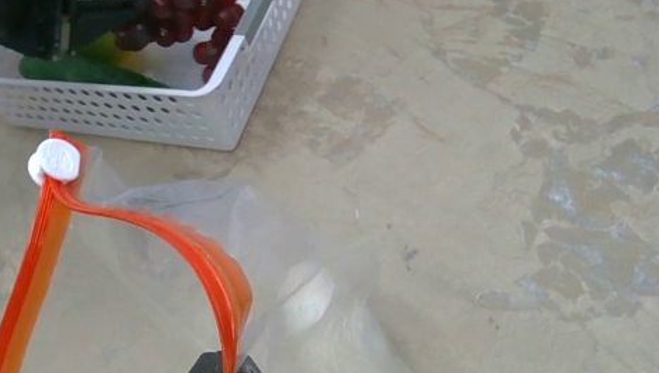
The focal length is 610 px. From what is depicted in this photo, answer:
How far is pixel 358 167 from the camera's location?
19.26 inches

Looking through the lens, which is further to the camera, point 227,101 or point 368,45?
point 368,45

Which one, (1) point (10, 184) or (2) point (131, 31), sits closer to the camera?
(2) point (131, 31)

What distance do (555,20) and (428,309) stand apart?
0.275 meters

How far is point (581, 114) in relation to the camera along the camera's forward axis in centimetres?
47.8

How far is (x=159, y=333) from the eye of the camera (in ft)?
1.437

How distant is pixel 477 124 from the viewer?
0.491m

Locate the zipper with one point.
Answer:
(213, 255)

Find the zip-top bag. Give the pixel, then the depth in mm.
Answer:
(318, 290), 426 mm

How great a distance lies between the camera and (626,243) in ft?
1.363

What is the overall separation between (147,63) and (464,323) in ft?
1.290

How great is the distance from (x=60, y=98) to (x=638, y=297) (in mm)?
466

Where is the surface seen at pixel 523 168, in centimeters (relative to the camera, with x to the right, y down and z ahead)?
(13.6, -1.2, 46.1)

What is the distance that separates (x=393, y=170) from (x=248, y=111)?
0.138 meters

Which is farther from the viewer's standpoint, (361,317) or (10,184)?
(10,184)

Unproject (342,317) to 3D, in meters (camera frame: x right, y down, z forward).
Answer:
(0.008, 0.089, 0.414)

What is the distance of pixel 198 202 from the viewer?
49.3 cm

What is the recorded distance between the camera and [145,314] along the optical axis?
44.9cm

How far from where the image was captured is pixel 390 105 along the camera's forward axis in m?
0.518
